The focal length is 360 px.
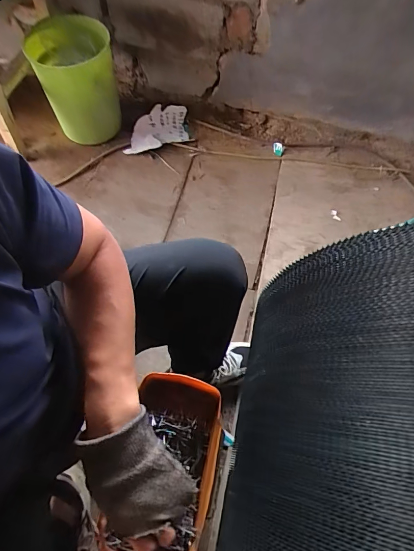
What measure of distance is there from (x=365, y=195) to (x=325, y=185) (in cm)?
13.1

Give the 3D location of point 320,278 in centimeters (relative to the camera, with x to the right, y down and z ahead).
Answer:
(13.0, 0.3, 41.2)

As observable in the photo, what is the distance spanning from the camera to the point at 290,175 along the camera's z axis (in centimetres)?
123.3

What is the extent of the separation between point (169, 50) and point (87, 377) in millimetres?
1180

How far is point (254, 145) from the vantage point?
1263 millimetres

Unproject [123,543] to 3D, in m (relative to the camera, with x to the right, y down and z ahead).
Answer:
(-0.102, 0.327, 0.441)

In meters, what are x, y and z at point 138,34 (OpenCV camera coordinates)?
(-0.223, -0.790, 1.184)

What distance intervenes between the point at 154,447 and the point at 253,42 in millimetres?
1188

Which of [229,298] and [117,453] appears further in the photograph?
[229,298]

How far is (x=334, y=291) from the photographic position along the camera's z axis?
15.23 inches

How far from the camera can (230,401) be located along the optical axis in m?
0.886

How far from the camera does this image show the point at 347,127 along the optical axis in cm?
129.4

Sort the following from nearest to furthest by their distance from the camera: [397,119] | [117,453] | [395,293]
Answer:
[395,293]
[117,453]
[397,119]

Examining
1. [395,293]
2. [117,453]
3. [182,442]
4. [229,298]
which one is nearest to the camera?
[395,293]

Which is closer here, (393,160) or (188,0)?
(188,0)

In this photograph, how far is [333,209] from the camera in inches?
45.79

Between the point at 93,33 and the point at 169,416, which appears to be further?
the point at 93,33

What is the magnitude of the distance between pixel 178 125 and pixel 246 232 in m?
0.492

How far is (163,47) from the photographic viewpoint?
1.196 m

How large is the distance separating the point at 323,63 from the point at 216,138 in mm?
407

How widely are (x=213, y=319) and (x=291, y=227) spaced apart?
0.607m

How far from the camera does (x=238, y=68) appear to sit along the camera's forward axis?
1.206 metres

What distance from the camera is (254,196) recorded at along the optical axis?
1183 millimetres
